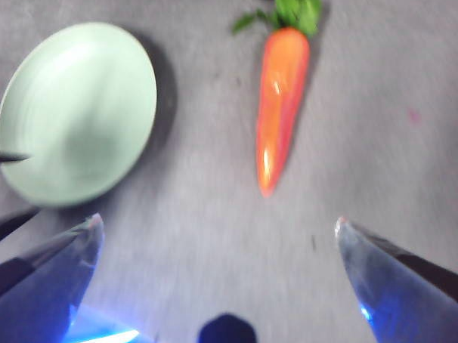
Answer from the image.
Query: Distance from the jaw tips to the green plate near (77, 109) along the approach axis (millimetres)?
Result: 268 millimetres
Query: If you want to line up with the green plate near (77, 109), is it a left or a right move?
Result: left
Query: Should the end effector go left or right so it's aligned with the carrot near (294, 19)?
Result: right
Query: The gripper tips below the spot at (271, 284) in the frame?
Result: no
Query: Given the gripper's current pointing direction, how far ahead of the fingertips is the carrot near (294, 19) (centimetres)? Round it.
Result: 22 centimetres
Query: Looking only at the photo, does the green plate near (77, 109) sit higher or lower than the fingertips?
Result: higher
